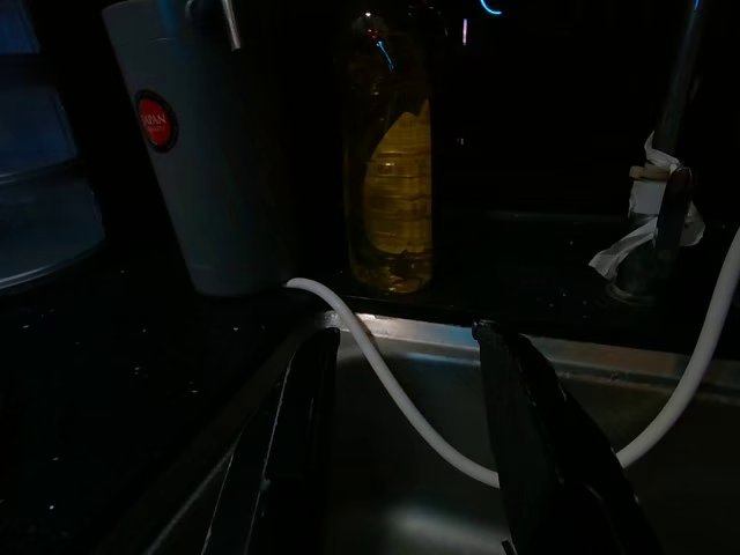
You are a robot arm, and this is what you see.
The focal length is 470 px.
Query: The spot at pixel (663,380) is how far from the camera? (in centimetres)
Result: 33.5
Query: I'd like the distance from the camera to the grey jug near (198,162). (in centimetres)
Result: 37.3
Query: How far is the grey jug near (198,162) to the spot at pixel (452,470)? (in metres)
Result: 0.331
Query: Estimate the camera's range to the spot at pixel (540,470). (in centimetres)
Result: 7.0
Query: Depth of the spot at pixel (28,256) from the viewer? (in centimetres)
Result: 47.3
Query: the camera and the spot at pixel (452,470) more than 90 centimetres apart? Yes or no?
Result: No
